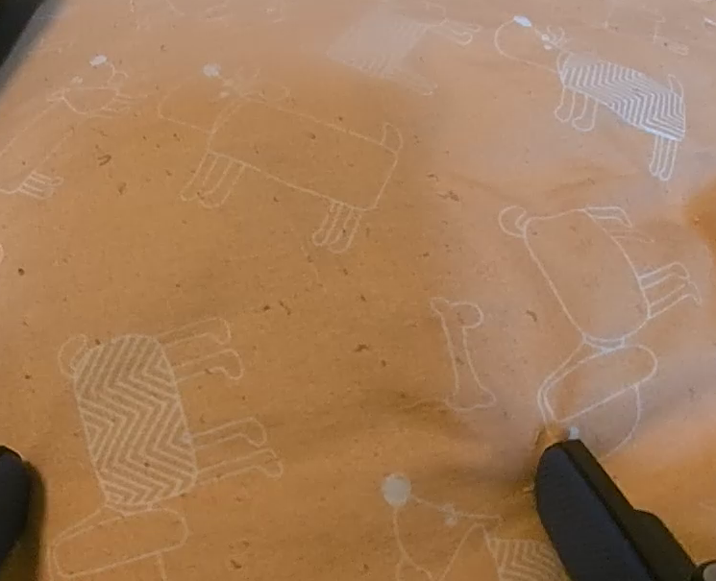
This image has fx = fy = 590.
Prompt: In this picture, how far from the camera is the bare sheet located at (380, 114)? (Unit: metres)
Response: 0.138 metres.

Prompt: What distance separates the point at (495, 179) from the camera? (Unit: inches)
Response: 4.9 inches.

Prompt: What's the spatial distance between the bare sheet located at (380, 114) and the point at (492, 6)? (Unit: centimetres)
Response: 7.4 centimetres.

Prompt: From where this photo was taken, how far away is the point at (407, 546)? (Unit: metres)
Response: 0.087 metres.

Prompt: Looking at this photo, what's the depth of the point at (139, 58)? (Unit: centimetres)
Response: 15.4 centimetres.

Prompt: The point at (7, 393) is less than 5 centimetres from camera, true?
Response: No.

